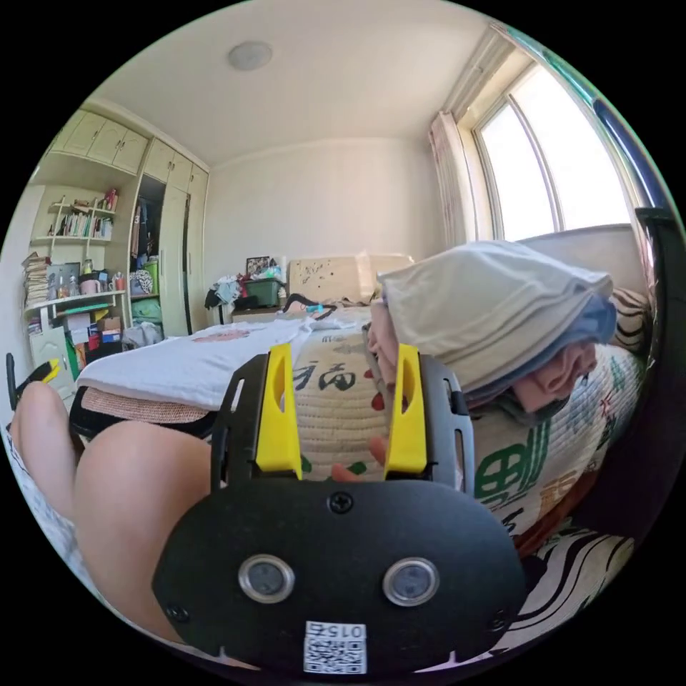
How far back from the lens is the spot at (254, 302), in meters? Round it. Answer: About 2.19 m.
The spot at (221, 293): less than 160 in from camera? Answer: Yes.
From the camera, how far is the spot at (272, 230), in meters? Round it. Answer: About 2.40 m.
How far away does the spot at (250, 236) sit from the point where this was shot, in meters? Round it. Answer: About 2.43 m.
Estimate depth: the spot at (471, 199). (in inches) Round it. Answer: About 58 in.
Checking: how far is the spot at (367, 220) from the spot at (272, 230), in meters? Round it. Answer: About 1.30 m.
